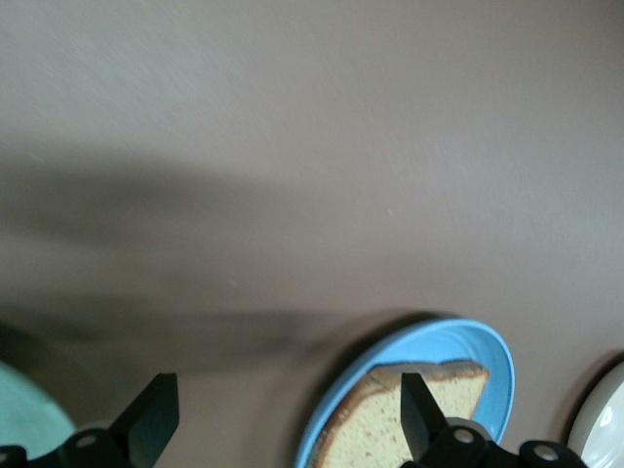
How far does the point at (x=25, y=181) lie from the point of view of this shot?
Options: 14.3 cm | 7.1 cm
14.3 cm
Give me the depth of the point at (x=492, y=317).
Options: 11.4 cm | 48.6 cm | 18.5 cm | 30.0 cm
30.0 cm
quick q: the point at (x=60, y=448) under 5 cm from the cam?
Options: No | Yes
No
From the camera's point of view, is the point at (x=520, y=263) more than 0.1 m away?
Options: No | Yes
Yes
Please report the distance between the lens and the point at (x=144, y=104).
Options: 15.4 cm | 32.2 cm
15.4 cm
